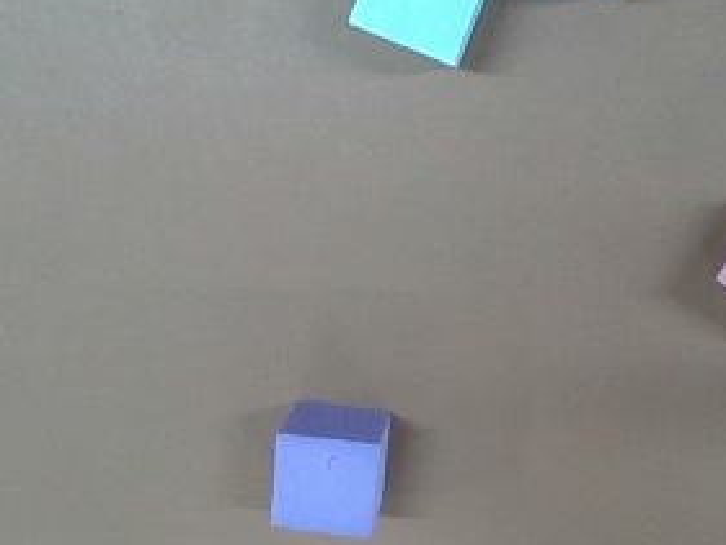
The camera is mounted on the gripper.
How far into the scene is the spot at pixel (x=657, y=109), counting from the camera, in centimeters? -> 57.5 cm
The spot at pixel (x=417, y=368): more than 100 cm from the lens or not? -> no
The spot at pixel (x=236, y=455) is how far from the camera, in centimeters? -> 64.7 cm
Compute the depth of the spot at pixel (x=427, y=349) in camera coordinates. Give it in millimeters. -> 618 mm
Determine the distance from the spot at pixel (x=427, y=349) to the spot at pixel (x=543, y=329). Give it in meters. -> 0.072 m
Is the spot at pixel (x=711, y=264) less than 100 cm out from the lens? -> yes
